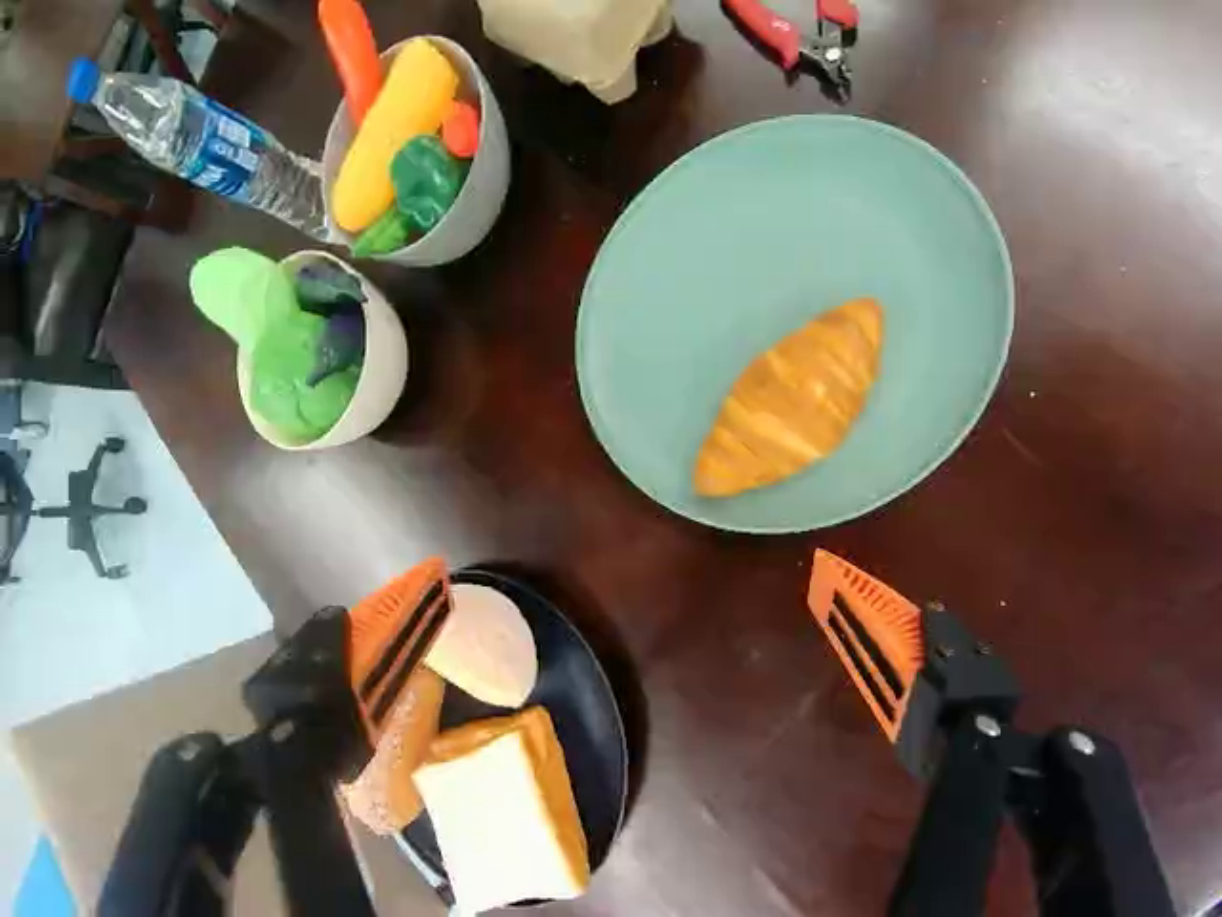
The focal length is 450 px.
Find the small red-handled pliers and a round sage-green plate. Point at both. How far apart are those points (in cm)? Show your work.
Small red-handled pliers: at (764, 29), depth ≈ 29.3 cm
Round sage-green plate: at (652, 289), depth ≈ 31.7 cm
Gap across the image ≈ 17.9 cm
Depth gap = 31.7 − 29.3 = 2.4 cm
Straight-line distance = √(gap across the image² + depth gap²) = √(17.9² + 2.4²) = 18.1 cm
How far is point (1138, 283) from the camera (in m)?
0.23
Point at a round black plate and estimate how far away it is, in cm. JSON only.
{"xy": [583, 667], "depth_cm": 33.1}
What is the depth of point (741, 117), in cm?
30.7
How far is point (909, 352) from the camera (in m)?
0.26
